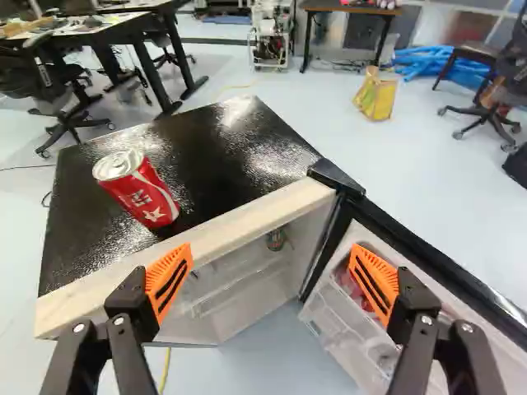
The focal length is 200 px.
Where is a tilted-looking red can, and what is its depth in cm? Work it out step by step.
Location: (142, 192)
Edge pixels: (122, 204), (156, 170)
Size in the image = √((156 − 122)² + (204 − 170)²) = 48 px
Real size ≈ 6.1 cm
Distance from the camera = focal length × real size ÷ size in the image = 200 × 6.1 ÷ 48 = 25.4 cm
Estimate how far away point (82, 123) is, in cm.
177.3
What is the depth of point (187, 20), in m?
4.428
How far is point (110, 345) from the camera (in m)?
0.091
